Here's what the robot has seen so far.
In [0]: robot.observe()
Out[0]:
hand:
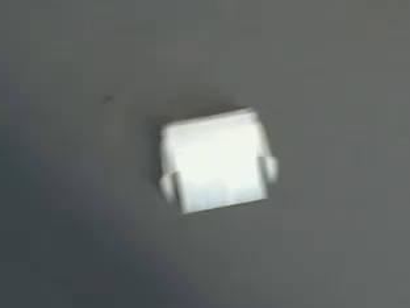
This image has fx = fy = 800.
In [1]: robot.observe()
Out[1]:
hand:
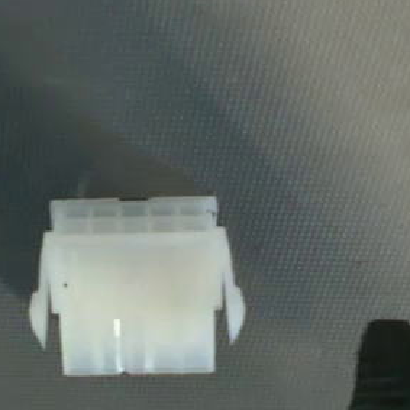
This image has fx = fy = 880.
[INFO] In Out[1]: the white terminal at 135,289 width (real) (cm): 2.7
